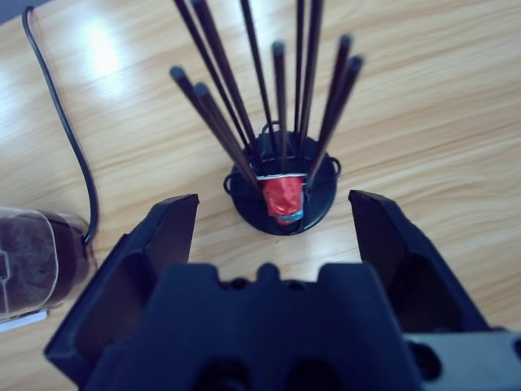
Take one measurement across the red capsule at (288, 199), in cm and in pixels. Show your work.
True span ≈ 2.5 cm
Edges: (264, 200), (303, 199)
Span in pixels = √((303 - 264)² + (200 - 199)²) = 39 px
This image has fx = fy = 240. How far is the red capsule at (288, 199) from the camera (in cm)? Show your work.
Distance from the camera = focal length × true span / span in pixels = 240 × 2.5 / 39 = 15.4 cm
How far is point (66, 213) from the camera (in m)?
0.272
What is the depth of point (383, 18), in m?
0.274
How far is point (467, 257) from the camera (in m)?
0.232
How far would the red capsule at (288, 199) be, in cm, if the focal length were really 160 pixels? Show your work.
Distance from the camera = focal length × true span / span in pixels = 160 × 2.5 / 39 = 10.3 cm
